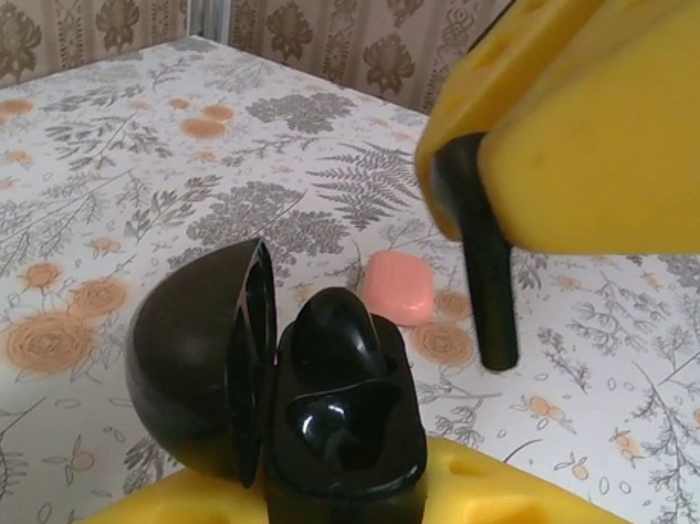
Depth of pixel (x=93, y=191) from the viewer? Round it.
Estimated at 42 cm.
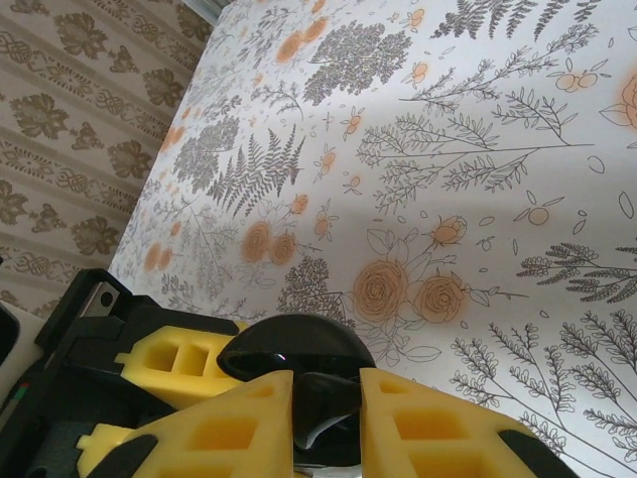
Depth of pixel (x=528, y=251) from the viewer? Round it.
Estimated at 19 cm.
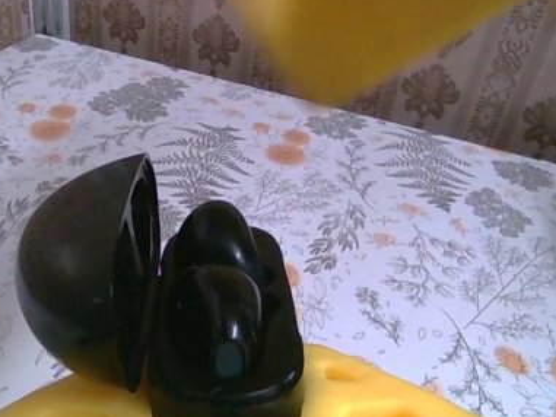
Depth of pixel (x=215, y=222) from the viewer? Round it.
Estimated at 9 cm.
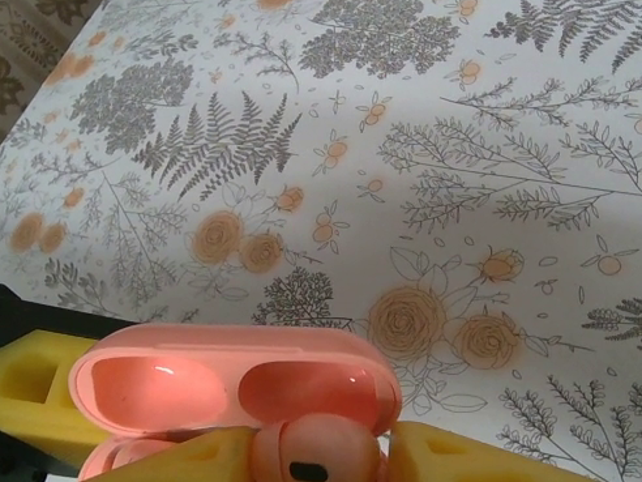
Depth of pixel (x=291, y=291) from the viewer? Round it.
Estimated at 30 cm.
